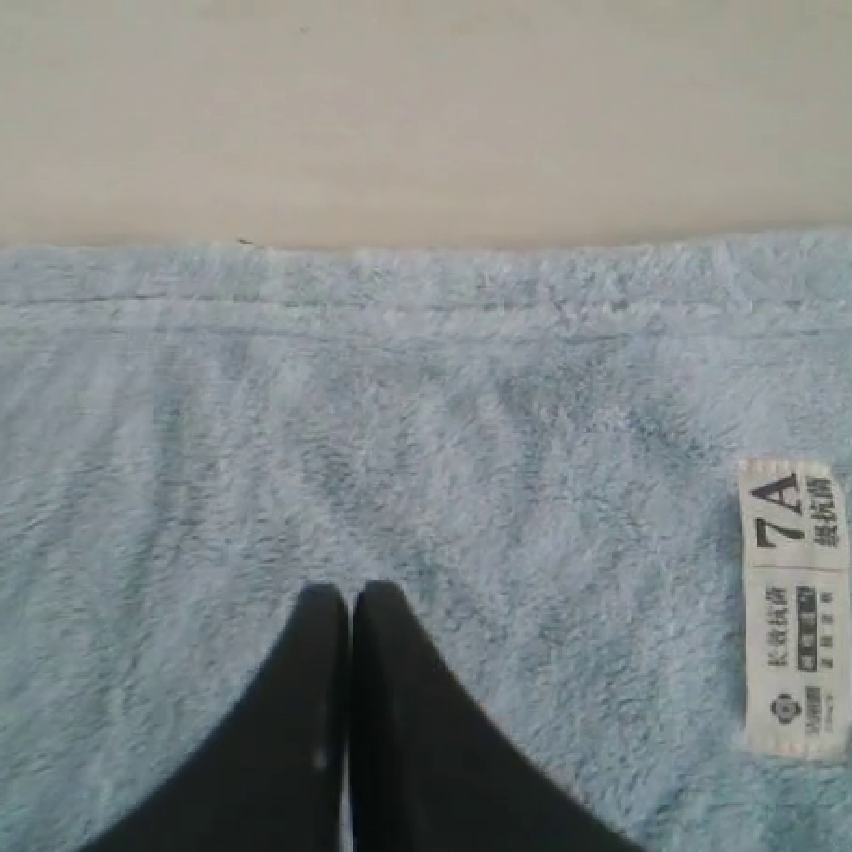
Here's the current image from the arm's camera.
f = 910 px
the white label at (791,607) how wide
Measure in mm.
21 millimeters

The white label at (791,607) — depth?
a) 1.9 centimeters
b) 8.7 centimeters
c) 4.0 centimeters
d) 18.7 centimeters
d)

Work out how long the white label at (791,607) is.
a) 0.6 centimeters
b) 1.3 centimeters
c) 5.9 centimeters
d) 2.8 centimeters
c)

